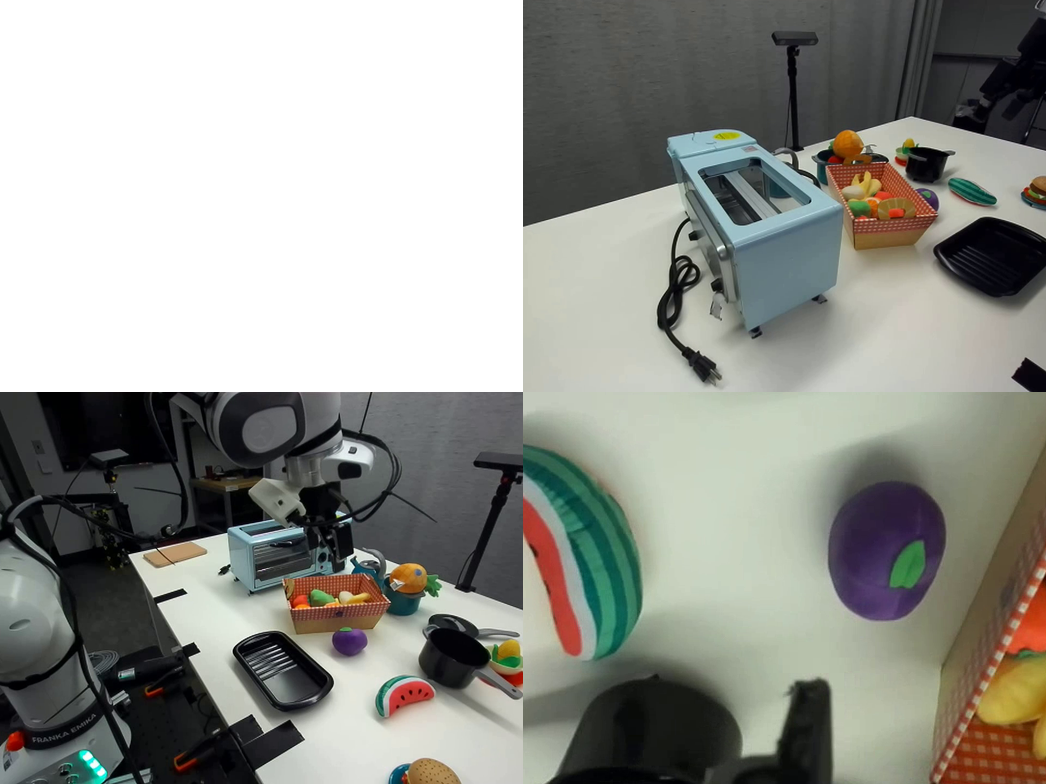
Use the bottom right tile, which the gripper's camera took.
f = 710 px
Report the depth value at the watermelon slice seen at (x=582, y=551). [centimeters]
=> 37.2 centimeters
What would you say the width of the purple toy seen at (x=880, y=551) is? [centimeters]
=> 6.3 centimeters
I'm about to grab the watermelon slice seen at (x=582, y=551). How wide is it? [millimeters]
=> 51 millimeters
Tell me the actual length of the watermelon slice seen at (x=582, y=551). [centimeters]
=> 11.7 centimeters
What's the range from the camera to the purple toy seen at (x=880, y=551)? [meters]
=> 0.367 meters
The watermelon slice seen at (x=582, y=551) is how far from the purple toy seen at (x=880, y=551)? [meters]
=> 0.157 meters
